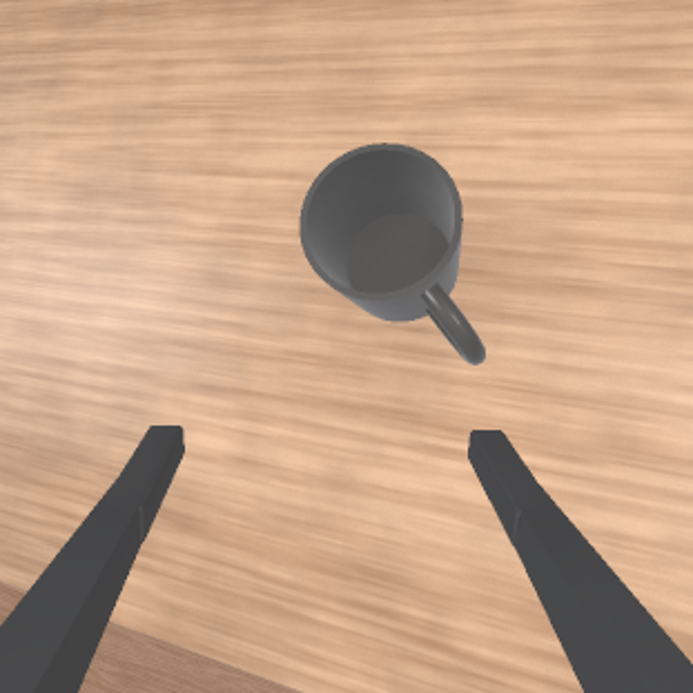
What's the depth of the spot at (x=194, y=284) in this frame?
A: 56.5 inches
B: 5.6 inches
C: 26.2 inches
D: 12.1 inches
D
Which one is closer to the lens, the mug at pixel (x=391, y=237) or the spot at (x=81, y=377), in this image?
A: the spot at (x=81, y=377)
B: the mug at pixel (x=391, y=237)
B
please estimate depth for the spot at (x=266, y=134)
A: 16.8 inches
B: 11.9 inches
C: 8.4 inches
B
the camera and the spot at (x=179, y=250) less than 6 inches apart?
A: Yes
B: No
B
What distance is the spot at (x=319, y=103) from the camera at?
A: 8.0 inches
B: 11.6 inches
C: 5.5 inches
B
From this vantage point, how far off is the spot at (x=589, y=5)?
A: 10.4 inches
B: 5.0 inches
A
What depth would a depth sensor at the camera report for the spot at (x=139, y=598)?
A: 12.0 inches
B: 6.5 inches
A
